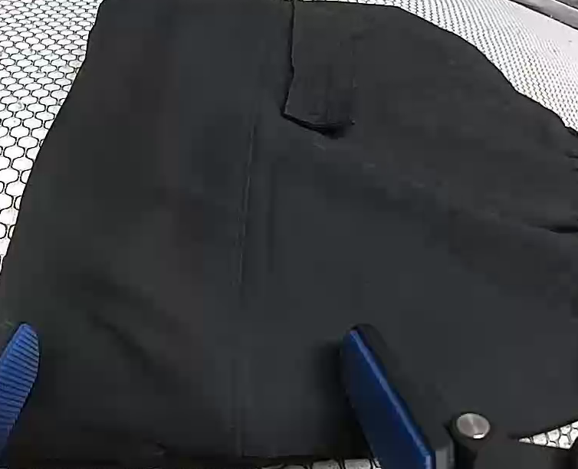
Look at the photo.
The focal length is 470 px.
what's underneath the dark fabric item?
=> a white surface with a honeycomb pattern
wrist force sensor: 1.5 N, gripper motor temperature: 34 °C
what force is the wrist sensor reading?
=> the wrist force sensor reads 1.5 N.
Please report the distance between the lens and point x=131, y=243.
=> Close to 13.4 centimetres.
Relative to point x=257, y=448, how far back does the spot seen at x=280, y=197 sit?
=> Depth difference is 4.9 centimetres.
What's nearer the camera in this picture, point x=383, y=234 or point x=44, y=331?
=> Point x=44, y=331, it seems.
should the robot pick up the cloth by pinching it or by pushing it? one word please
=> pinching
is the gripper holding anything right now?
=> no, its jaws are open with nothing gripped between them.
